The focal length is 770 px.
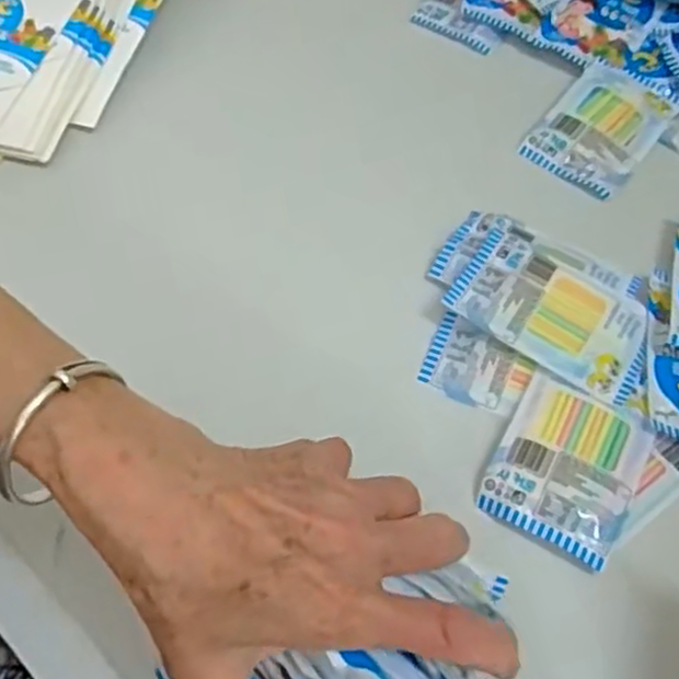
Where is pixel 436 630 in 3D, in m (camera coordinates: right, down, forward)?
(0.032, 0.097, 0.260)

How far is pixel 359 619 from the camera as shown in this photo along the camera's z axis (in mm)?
258

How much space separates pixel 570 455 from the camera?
36.9 cm

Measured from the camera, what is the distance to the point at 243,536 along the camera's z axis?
252 mm

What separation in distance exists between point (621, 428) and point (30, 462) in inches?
10.62

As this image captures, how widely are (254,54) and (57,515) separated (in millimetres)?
427

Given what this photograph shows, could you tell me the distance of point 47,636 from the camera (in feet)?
1.093

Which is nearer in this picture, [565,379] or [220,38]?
[565,379]

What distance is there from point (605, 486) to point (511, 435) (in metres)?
0.048

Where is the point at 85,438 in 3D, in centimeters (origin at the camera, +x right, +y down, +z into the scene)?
(-7.9, 3.1, 24.2)

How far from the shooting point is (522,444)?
1.225 feet

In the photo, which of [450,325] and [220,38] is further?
[220,38]

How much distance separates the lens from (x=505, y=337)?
1.311ft

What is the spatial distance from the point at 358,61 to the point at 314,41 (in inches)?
1.61

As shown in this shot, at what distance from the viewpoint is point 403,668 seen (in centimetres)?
27.1

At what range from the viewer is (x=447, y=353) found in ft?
1.330

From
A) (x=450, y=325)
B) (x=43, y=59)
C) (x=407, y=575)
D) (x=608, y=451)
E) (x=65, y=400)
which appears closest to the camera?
(x=65, y=400)

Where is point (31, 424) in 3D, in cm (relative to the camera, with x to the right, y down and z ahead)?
(-9.7, 2.7, 24.5)

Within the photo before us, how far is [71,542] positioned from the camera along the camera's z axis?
0.351 m

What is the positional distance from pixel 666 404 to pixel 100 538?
279 mm

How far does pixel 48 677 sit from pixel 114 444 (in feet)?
0.469

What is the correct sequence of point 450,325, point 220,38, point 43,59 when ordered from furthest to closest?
point 220,38, point 43,59, point 450,325
